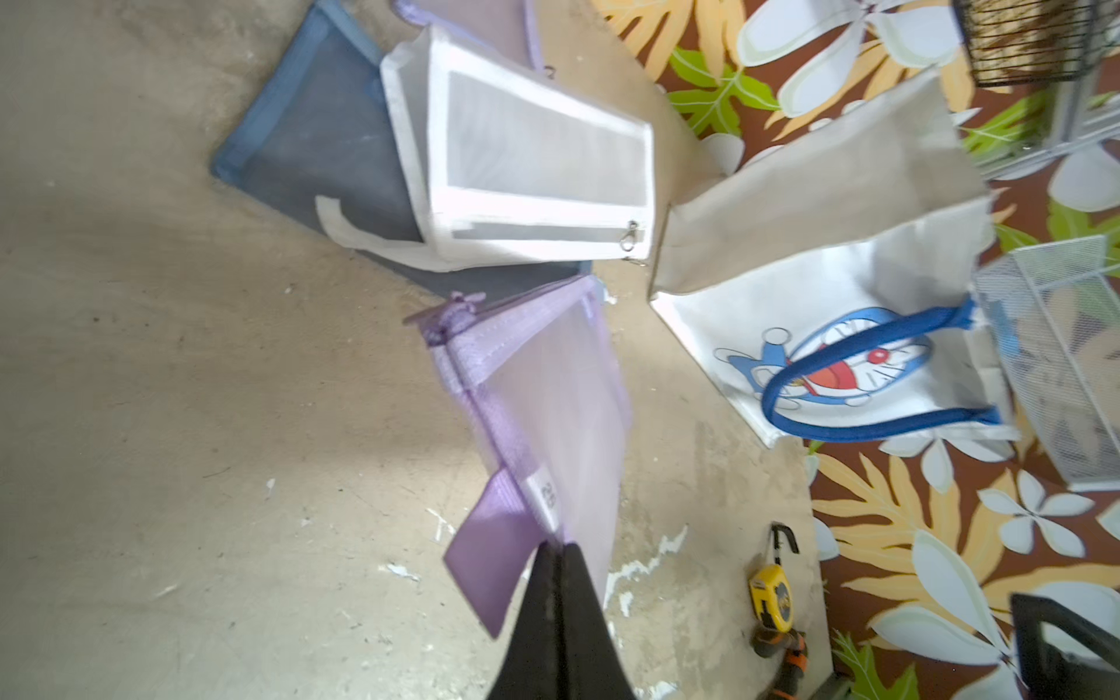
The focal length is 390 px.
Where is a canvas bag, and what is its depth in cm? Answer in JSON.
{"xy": [837, 239], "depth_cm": 29.6}
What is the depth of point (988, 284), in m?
0.523
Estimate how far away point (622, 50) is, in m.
0.460
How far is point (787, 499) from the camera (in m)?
0.563
